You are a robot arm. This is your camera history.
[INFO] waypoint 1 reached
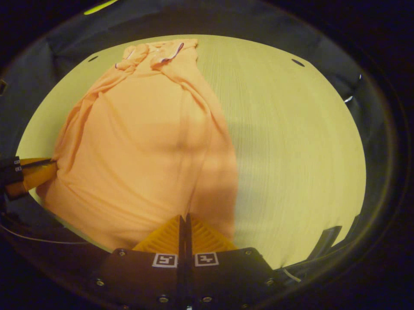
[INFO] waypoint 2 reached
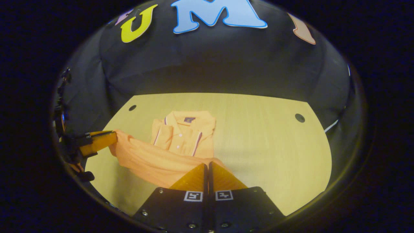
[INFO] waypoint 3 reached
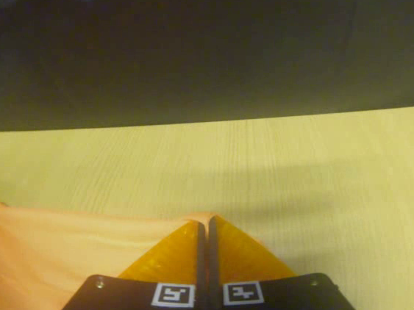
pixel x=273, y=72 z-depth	6.8 inches.
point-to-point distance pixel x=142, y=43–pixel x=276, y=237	7.2 inches.
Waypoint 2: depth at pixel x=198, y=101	18.3 inches.
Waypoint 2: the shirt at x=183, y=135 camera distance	12.5 inches.
